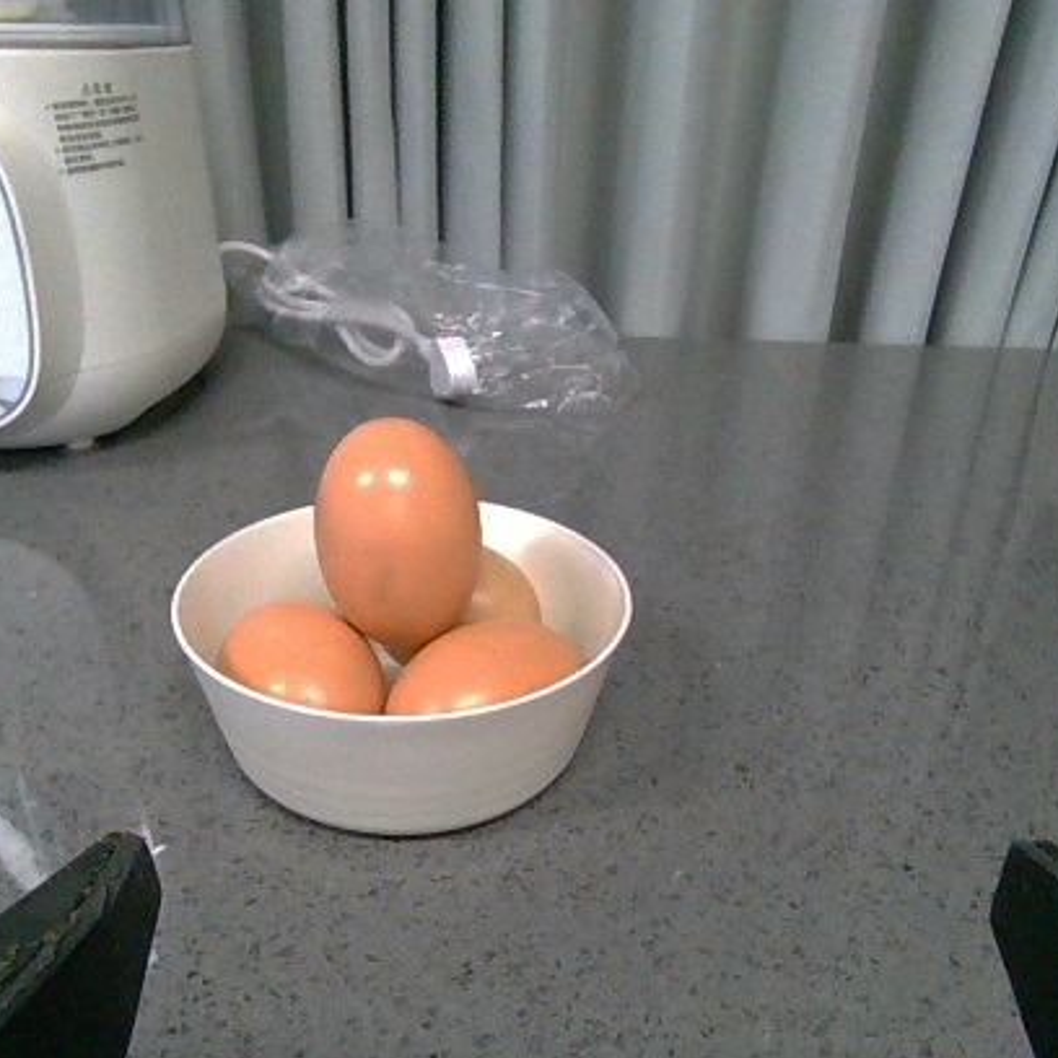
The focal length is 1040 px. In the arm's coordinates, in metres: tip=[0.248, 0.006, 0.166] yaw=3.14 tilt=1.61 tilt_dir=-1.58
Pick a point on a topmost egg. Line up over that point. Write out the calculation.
Topmost egg: at (398, 532)
Where the gripper would land: below the picture
Offset right in the picture ≈ -0.027 m
Offset up in the picture ≈ 0.157 m
Picture right, in the arm's axes = (cos(yaw), sin(yaw)) = (cos(3.14), sin(3.14)) = (-1.000, 0.002)
Picture up, in the arm's axes = (-sin(yaw), cos(yaw)) = (-0.002, -1.000)
Move = offset right × picture right + offset up × picture up = -0.027 × (-1.000, 0.002) + 0.157 × (-0.002, -1.000) = (0.027, -0.157) m
Target = tip + move = (0.248, 0.006) + (0.027, -0.157) = (0.275, -0.151) m
Distance to move = √(0.027² + (-0.157)²) = 0.159 m
Lined up before moving (within 0.02 m)? 0.159 ≥ 0.02, so no
